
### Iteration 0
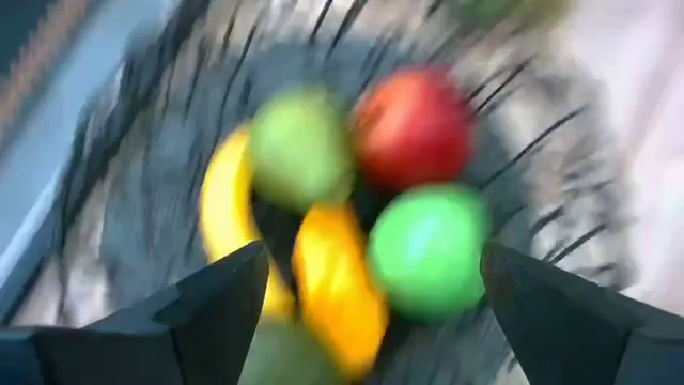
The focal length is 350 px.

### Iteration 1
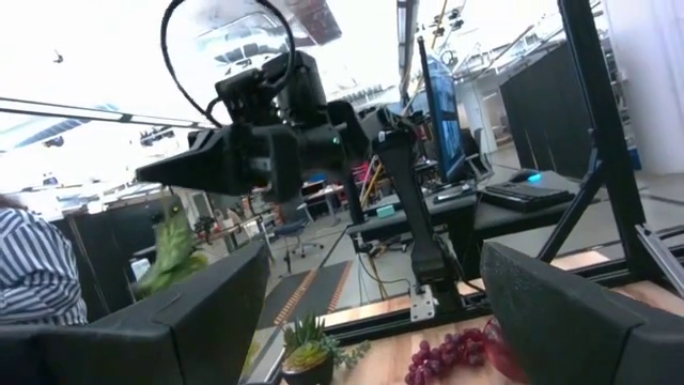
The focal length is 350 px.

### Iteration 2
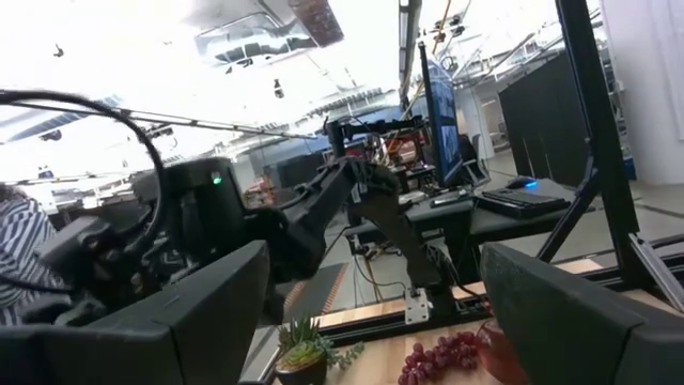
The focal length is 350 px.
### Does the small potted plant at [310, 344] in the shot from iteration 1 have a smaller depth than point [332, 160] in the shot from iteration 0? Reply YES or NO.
NO.

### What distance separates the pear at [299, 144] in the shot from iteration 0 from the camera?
20.7cm.

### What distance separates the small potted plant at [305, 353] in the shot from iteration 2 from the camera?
62.2cm.

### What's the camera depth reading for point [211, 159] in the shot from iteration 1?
30.7cm.

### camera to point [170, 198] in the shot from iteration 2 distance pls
24.4cm.

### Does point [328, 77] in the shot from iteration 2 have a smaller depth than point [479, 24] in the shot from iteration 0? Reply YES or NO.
NO.

